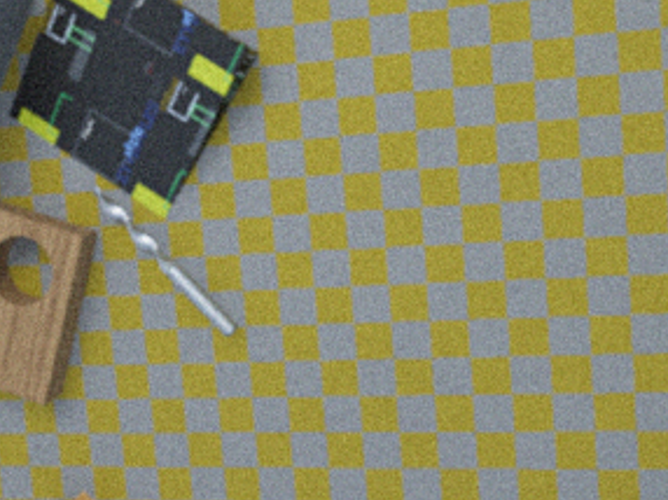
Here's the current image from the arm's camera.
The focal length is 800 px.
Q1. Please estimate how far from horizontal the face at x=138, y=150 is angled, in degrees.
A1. 14

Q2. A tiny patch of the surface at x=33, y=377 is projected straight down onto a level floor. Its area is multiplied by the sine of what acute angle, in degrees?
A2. 90

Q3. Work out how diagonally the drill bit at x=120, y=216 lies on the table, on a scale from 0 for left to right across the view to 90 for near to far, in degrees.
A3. 44

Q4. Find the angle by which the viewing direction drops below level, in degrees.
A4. 77

